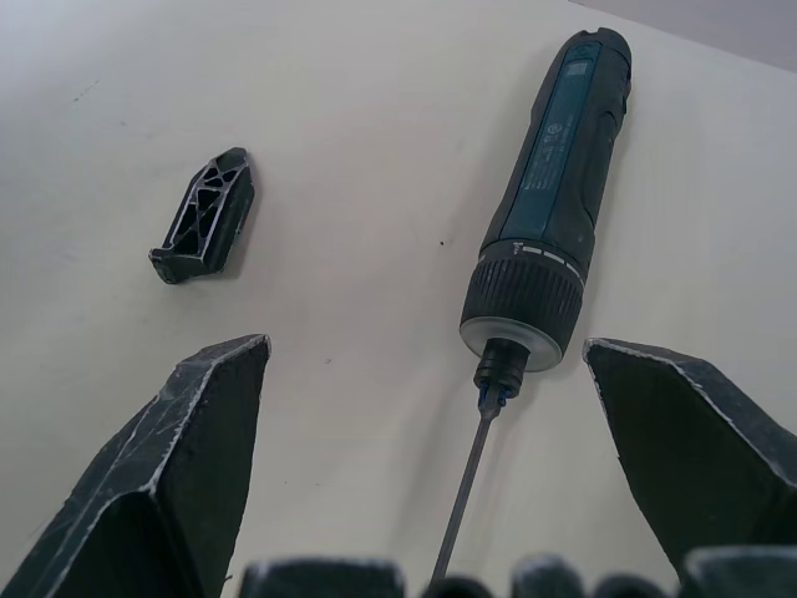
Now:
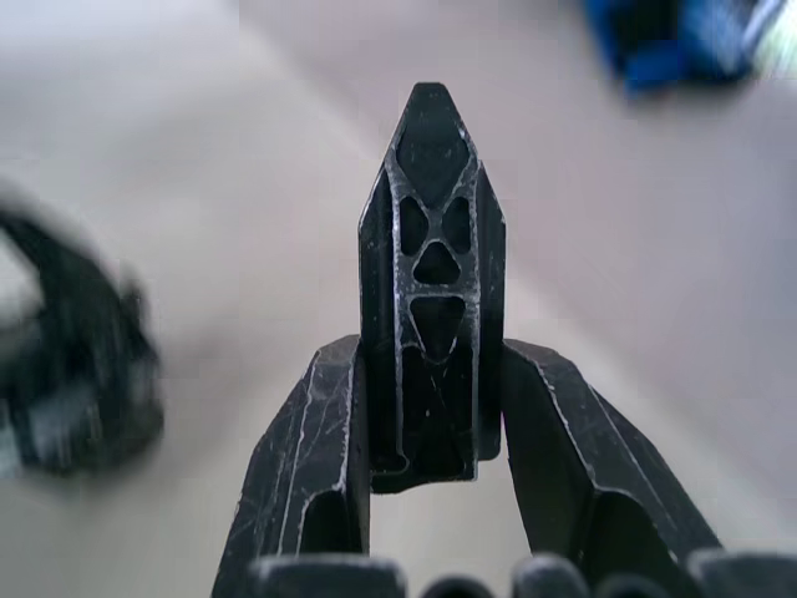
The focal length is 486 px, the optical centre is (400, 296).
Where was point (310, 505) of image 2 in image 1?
on the gripper
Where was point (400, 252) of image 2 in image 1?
moved
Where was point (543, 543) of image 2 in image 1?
on the gripper
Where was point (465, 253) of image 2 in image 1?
moved
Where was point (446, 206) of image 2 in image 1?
moved
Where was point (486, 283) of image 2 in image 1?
moved
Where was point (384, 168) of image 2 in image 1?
moved
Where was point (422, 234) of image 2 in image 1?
moved
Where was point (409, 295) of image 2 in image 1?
moved
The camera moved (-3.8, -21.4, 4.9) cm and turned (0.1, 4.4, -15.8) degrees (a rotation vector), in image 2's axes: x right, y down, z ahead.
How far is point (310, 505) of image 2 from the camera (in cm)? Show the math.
Match in image 1: it moves with the camera, so can't triangulate
Estimated depth: about 5.7 cm
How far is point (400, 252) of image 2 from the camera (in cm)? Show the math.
Match in image 1: it moved, so can't triangulate
Estimated depth: about 8.1 cm
